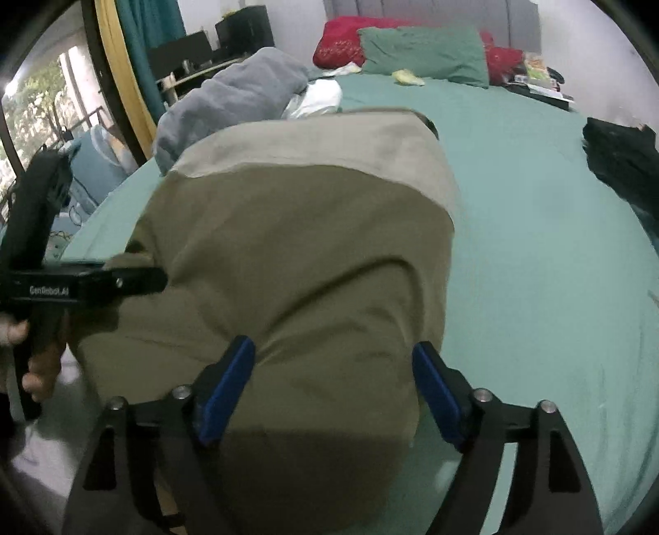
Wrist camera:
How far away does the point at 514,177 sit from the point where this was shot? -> Around 9.5 inches.
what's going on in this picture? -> a black gripper with blue pads is held over an olive-brown and beige piece of fabric on a bed with a green sheet, with a hand visible on the left holding a black device.
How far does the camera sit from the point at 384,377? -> Around 4.0 inches.
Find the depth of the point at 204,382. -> Around 2.8 inches.
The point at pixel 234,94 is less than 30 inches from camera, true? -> Yes.
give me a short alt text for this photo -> gripper's view of a folded cloth item lying on a bed.
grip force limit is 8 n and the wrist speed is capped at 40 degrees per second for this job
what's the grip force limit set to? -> the grip force limit is 8 n.
